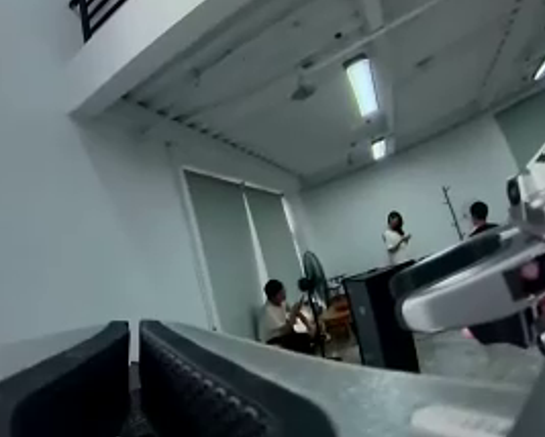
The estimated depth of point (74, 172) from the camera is 5.3 ft.
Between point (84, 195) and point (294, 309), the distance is 9.0 ft.
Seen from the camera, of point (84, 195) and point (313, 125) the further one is point (313, 125).
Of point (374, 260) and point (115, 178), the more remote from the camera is point (374, 260).
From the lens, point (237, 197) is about 14.1 ft away.
